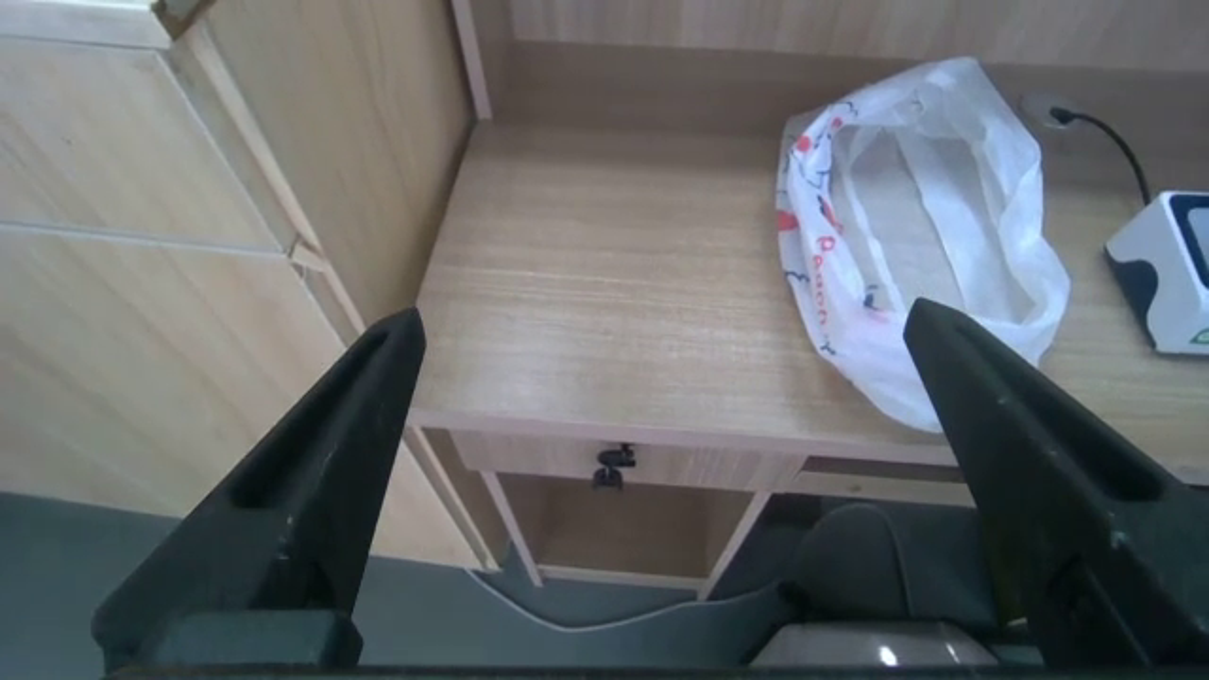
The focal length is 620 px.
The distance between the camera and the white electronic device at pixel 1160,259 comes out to forty-seven centimetres.
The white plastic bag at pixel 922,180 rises nine centimetres from the table.
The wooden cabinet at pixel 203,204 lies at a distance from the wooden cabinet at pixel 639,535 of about eighty centimetres.
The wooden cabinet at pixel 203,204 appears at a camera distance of thirty-five centimetres.
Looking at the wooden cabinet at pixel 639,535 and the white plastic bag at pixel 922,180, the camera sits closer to the white plastic bag.
